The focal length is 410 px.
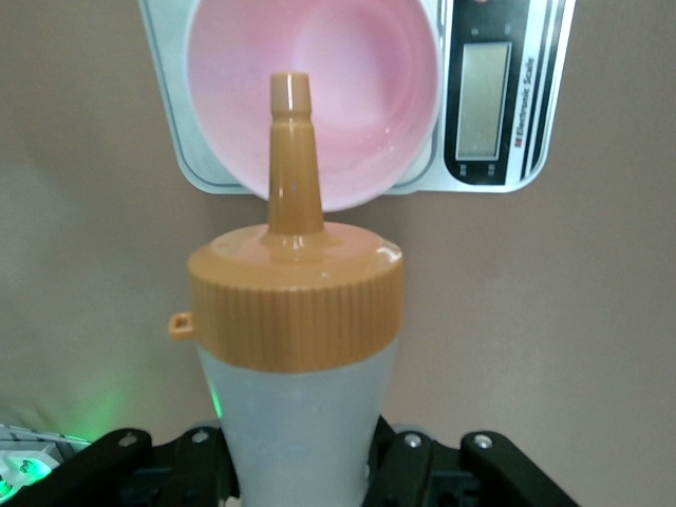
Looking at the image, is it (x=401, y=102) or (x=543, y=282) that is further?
(x=543, y=282)

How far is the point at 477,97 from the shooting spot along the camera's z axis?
0.201 meters

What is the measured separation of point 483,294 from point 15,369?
1.569 ft

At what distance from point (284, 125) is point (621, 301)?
0.260 m

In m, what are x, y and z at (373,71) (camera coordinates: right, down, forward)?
(0.015, -0.084, 0.187)

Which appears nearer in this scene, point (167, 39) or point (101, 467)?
point (101, 467)

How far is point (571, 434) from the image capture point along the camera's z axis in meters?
0.317

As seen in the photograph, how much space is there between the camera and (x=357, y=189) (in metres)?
0.139

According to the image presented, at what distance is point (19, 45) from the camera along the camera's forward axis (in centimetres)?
25.8

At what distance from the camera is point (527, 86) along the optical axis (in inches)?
7.66

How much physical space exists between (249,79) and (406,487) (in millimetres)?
133

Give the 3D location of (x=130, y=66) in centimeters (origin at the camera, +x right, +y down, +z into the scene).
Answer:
(-13.0, -11.7, 25.0)

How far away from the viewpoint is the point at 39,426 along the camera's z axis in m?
0.477

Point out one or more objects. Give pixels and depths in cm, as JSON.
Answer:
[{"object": "thin nozzle", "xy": [292, 149], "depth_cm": 9.2}, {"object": "orange cap", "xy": [296, 301], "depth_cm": 7.8}, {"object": "pink cup", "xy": [349, 105], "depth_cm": 19.5}, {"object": "sauce bottle", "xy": [298, 416], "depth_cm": 9.0}]

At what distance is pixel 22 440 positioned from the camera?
0.492 metres

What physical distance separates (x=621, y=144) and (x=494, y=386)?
188 mm

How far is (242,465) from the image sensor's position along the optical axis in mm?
103

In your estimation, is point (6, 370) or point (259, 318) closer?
point (259, 318)
